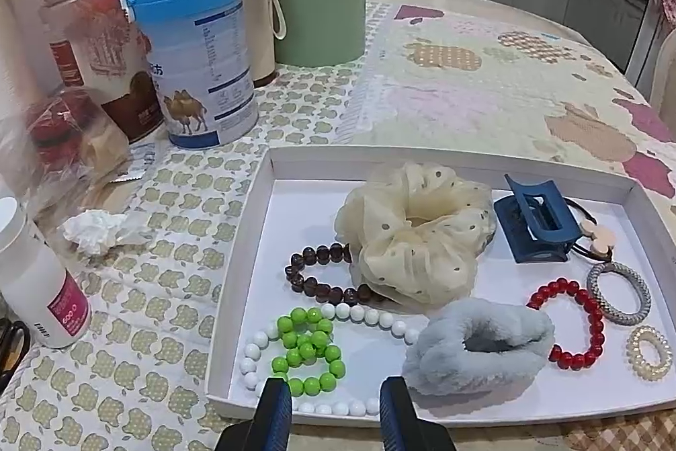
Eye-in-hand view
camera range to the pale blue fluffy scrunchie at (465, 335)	19.1 cm
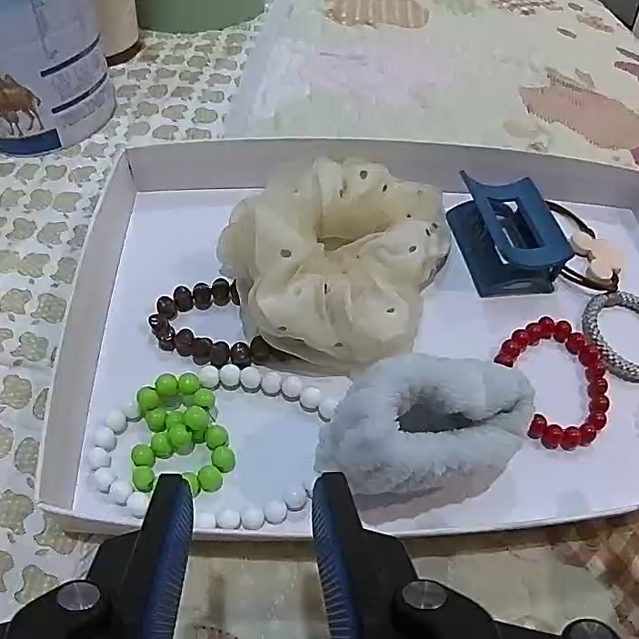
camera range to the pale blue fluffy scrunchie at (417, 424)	19.5 cm
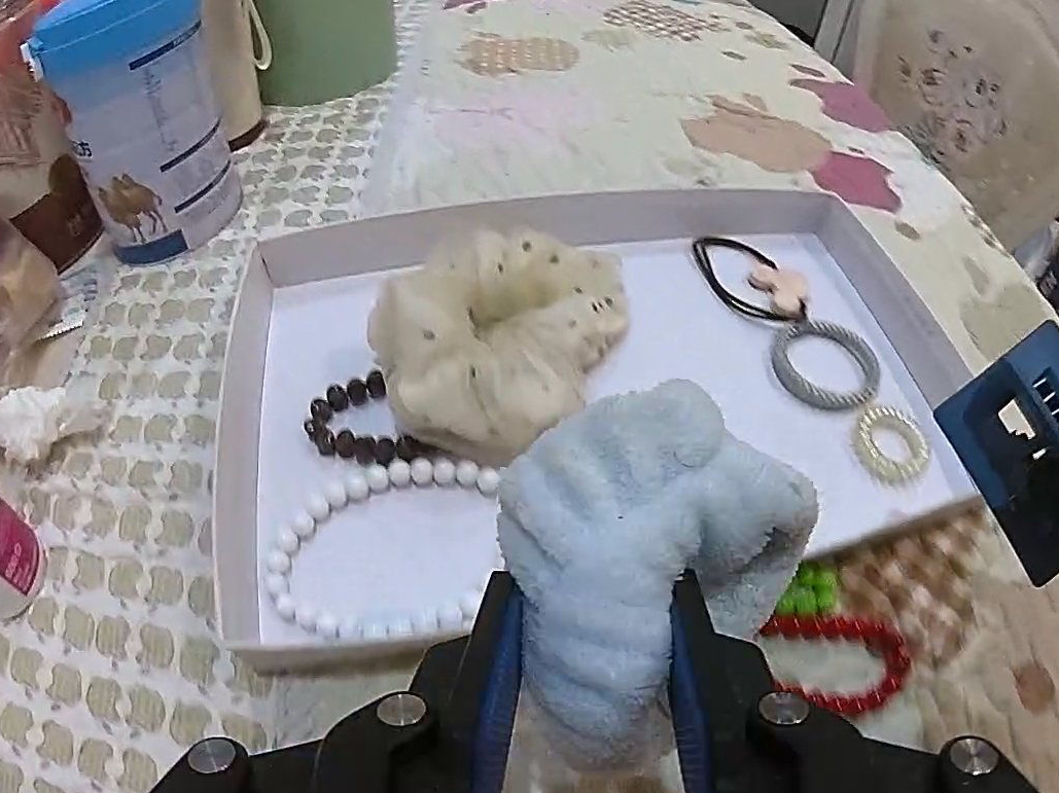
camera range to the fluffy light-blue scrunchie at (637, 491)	11.5 cm
